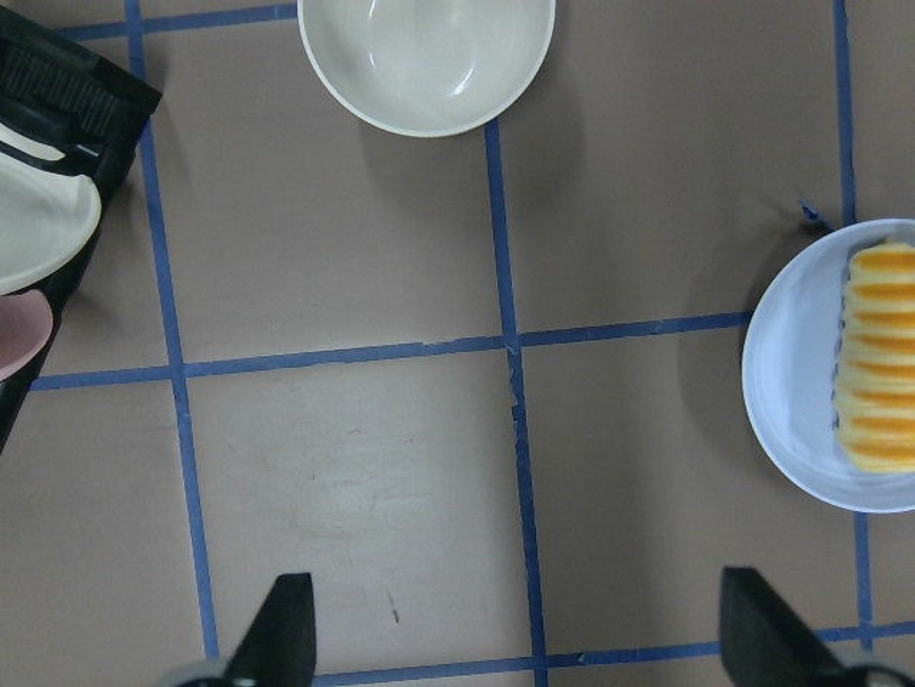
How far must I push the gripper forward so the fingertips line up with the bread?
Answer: 0.276m
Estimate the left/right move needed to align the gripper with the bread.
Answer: 0.256m to the right
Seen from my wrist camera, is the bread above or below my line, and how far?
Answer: 0.005m up
